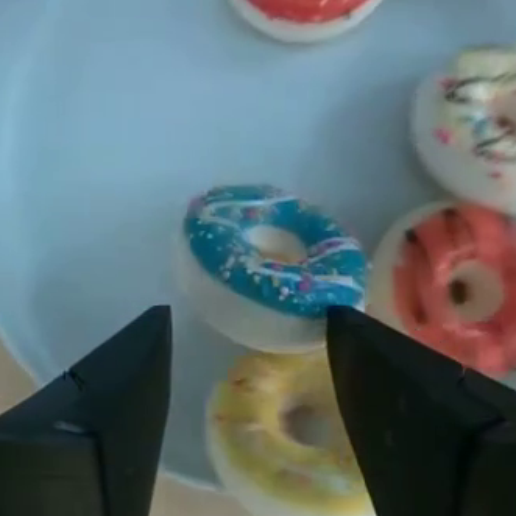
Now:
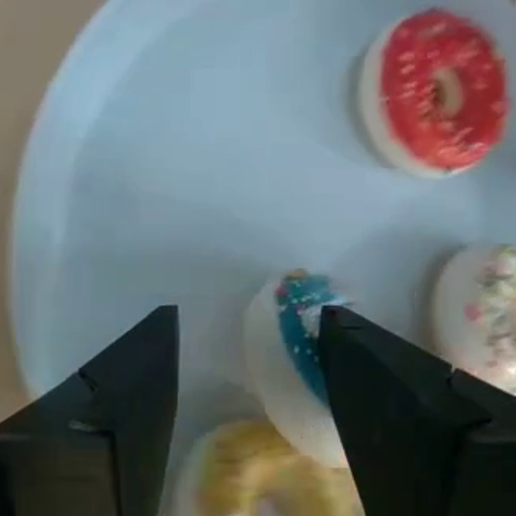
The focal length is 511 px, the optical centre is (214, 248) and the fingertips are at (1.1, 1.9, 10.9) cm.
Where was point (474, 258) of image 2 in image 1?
[430, 80]
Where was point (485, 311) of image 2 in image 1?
[458, 123]
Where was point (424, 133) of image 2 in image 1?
out of view
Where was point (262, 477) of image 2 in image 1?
[277, 387]
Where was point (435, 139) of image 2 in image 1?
out of view
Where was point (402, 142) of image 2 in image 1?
[281, 17]
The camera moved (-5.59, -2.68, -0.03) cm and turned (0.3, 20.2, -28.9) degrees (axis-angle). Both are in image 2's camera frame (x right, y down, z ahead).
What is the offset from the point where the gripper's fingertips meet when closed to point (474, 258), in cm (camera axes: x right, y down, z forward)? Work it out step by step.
Match in image 1: (430, 80)
Lens distortion: small
Corrected for the turn = (430, 80) rotated by (-0.3, -20.2, 28.9) degrees = (292, 170)
Parallax in x = 292 - 474 = -182 px
Pixels from centre = 292 - 214 = 78 px
Depth = (focal length * move right - pixels from centre * move ahead) / parallax = (511 * (-5.59) - 78 * (-0.03)) / (-182) = (-2856.49 - (-2.34)) / (-182) = -2854.15 / (-182) = 15.7 cm
Right of the camera = (x - centre x) * depth / focal length = (474 - 214) * 15.7 / 511 = 8.0 cm
Down from the camera = (y - centre y) * depth / focal length = (258 - 248) * 15.7 / 511 = 0.3 cm
Offset = (right, down, depth) - fingertips = (8.0, 0.3, 15.7) - (1.1, 1.9, 10.9) = (6.9, -1.6, 4.8) cm
Between the fingers? no
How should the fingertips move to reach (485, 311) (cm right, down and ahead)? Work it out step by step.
Match in image 1: (458, 123)
Lens distortion: small
Corrected for the turn = (458, 123) rotated by (-0.3, -20.2, 28.9) degrees = (293, 216)
Parallax in x = 293 - 485 = -192 px
Pixels from centre = 293 - 214 = 79 px
Depth = (focal length * move right - pixels from centre * move ahead) / parallax = (511 * (-5.59) - 79 * (-0.03)) / (-192) = (-2856.49 - (-2.37)) / (-192) = -2854.12 / (-192) = 14.9 cm
Right of the camera = (x - centre x) * depth / focal length = (485 - 214) * 14.9 / 511 = 7.9 cm
Down from the camera = (y - centre y) * depth / focal length = (311 - 248) * 14.9 / 511 = 1.8 cm
Offset = (right, down, depth) - fingertips = (7.9, 1.8, 14.9) - (1.1, 1.9, 10.9) = (6.8, -0.1, 4.0) cm
Between the fingers? no
